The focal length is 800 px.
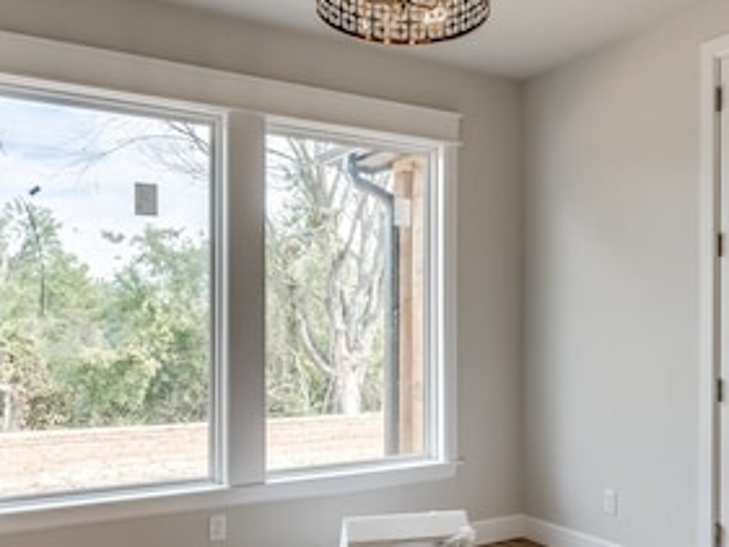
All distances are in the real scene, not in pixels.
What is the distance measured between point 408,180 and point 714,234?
1809mm

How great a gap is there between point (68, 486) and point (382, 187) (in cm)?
213

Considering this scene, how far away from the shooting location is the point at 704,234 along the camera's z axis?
3475 millimetres

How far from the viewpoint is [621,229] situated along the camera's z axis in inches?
158

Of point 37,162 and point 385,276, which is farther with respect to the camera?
point 385,276

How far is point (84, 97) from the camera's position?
391 cm

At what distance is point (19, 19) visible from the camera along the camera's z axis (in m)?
3.78

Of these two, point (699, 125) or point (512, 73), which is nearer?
point (699, 125)

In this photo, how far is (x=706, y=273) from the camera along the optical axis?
11.3 ft

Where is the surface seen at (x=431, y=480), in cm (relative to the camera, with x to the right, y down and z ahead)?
(39, 117, 443)

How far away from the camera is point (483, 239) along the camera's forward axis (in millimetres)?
4678

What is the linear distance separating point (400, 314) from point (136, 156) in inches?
60.5

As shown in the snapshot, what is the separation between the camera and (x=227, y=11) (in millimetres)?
4084

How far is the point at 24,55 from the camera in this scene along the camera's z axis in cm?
375

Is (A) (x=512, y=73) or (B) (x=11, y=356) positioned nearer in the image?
(B) (x=11, y=356)

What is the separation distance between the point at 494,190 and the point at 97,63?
2.11 meters

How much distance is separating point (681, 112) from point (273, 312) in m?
2.22

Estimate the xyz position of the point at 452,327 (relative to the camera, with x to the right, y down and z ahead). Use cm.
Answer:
(52, 31, 452)

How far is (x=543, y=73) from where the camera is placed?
465 centimetres

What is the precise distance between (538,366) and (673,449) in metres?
1.14

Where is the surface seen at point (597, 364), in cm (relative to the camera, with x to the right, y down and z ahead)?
(125, 49, 412)
